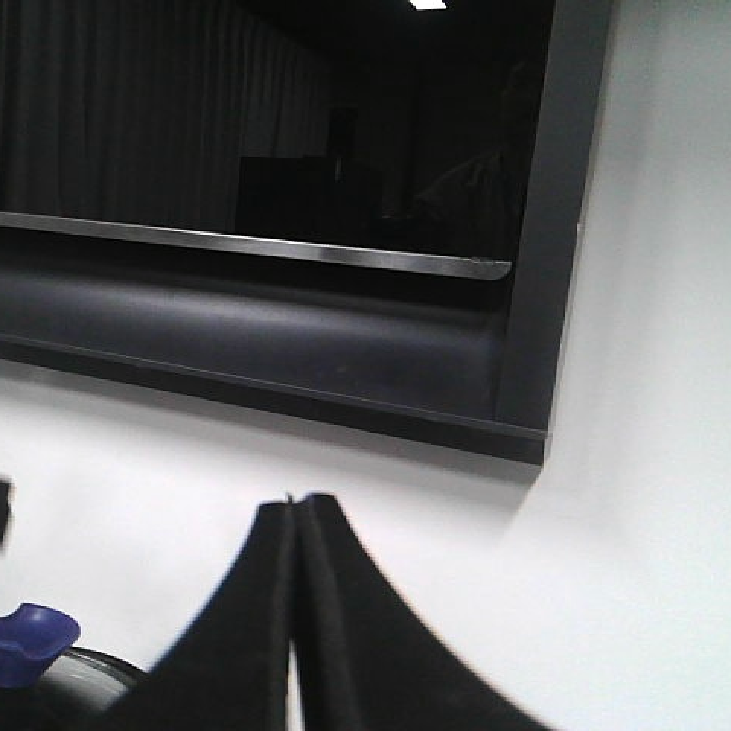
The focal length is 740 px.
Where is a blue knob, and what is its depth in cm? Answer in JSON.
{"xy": [17, 646], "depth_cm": 38.6}
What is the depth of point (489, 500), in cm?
56.7
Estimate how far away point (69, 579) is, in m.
0.724
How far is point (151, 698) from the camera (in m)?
0.061
